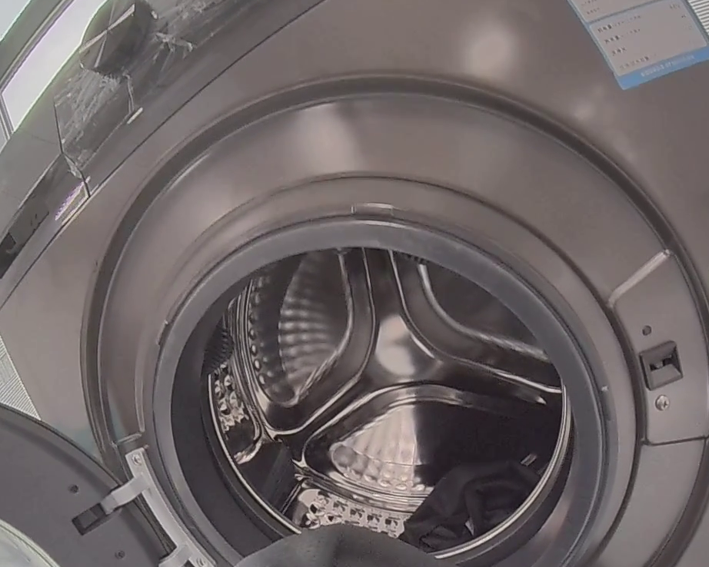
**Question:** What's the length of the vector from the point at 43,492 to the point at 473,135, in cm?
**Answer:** 37.8 cm.

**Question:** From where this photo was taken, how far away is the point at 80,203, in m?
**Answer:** 0.257 m.

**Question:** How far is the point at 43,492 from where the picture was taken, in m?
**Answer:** 0.222 m.

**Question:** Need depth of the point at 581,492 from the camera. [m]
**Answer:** 0.204 m.

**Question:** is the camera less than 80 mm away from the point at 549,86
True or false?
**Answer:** False.

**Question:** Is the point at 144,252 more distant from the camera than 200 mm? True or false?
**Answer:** True.

